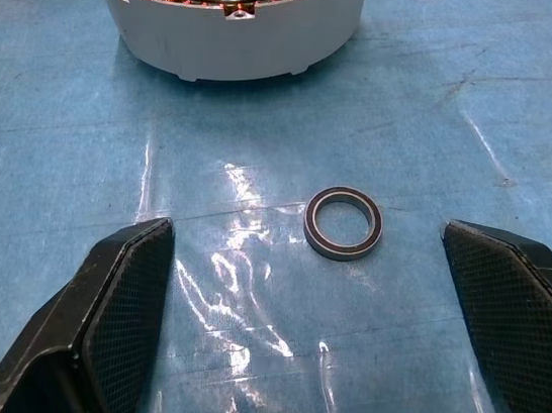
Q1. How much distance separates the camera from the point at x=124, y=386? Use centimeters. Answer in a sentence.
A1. The picture puts the point at x=124, y=386 at a depth of 6.9 cm.

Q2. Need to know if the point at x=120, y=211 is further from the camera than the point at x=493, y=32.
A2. no

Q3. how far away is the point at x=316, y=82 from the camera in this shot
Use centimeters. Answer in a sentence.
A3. In this image, the depth of the point at x=316, y=82 is roughly 14.2 cm.

